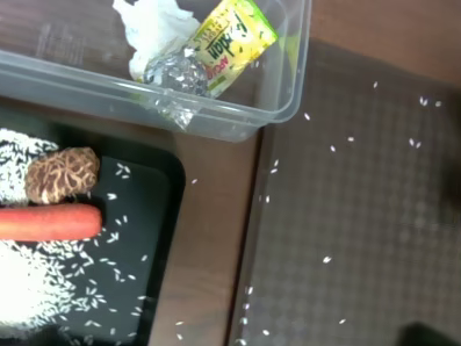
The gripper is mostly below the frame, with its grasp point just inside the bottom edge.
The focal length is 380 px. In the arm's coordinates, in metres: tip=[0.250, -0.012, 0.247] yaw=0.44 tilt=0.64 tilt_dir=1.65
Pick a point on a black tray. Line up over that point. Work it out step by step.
Black tray: at (151, 192)
Spot straight below the gripper: (163, 284)
Error right in the image ≈ -0.013 m
Error up in the image ≈ 0.082 m
Image right, in the arm's axes = (cos(yaw), sin(yaw)) = (cos(0.44), sin(0.44)) = (0.905, 0.426)
Image up, in the arm's axes = (-sin(yaw), cos(yaw)) = (-0.426, 0.905)
Move = error right * image right + error up * image up = -0.013 * (0.905, 0.426) + 0.082 * (-0.426, 0.905) = (-0.047, 0.069) m
Target = tip + move = (0.250, -0.012) + (-0.047, 0.069) = (0.203, 0.057) m
Distance to move = sqrt((-0.047)^2 + 0.069^2) = 0.083 m
Lined up to begin with (within 0.02 m)? 0.083 >= 0.02, so no
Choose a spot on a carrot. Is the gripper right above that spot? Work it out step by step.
Carrot: at (55, 222)
Spot straight below the gripper: (163, 284)
Error right in the image ≈ -0.088 m
Error up in the image ≈ 0.050 m
Image right, in the arm's axes = (cos(yaw), sin(yaw)) = (cos(0.44), sin(0.44)) = (0.905, 0.426)
Image up, in the arm's axes = (-sin(yaw), cos(yaw)) = (-0.426, 0.905)
Move = error right * image right + error up * image up = -0.088 * (0.905, 0.426) + 0.050 * (-0.426, 0.905) = (-0.101, 0.008) m
Target = tip + move = (0.250, -0.012) + (-0.101, 0.008) = (0.149, -0.004) m
Distance to move = sqrt((-0.101)^2 + 0.008^2) = 0.101 m
Lined up (within 0.02 m)? 0.101 >= 0.02, so no
